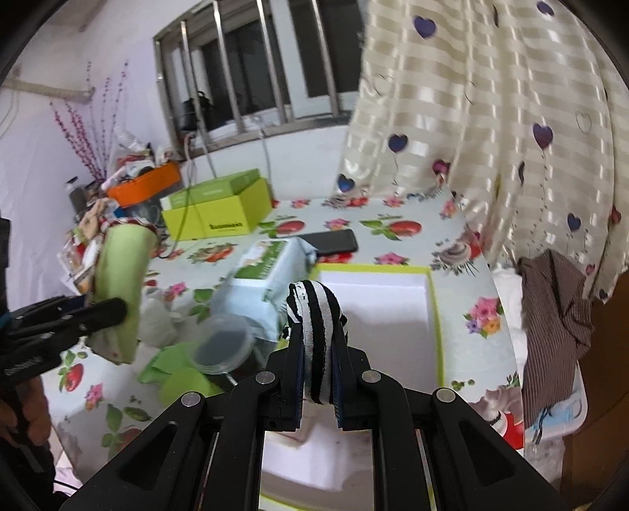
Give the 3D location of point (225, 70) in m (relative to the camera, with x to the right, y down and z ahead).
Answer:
(-0.246, -0.546, 0.470)

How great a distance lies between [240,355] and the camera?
7.83 inches

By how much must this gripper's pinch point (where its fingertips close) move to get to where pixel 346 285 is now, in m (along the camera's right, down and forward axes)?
(0.044, -0.011, 0.204)

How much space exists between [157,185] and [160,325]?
56.8 centimetres

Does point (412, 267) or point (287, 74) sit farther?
point (287, 74)

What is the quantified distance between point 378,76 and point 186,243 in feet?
2.009

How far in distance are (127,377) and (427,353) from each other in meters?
0.392

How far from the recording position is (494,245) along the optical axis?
46.2 centimetres

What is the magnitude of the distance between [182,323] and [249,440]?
333 mm

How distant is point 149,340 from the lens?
0.260 m

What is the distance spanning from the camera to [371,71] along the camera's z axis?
0.379 m

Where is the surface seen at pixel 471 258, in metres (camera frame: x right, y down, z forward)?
(0.227, -0.013, 0.294)

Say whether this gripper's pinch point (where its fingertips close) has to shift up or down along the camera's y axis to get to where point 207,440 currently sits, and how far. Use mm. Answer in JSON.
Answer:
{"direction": "down", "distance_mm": 20}

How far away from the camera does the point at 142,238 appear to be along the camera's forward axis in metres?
0.148

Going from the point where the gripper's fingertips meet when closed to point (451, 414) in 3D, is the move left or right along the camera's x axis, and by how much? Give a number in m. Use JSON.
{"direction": "right", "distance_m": 0.040}

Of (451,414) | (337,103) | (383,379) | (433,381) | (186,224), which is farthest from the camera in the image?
(186,224)

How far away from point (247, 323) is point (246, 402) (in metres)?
0.166

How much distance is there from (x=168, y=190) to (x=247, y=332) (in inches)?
28.33

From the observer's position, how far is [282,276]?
0.929 ft

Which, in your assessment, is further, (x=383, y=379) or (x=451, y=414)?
(x=383, y=379)

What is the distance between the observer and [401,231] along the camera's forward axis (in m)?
0.440

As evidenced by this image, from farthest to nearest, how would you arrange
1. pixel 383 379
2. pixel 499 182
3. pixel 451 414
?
pixel 499 182 > pixel 383 379 > pixel 451 414

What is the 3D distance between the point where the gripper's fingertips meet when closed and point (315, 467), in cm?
13.1

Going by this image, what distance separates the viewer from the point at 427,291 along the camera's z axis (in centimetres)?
28.4

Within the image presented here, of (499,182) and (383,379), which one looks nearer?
(383,379)

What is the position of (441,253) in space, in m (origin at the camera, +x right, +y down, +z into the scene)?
(0.205, -0.022, 0.351)

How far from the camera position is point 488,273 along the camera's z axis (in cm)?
25.2
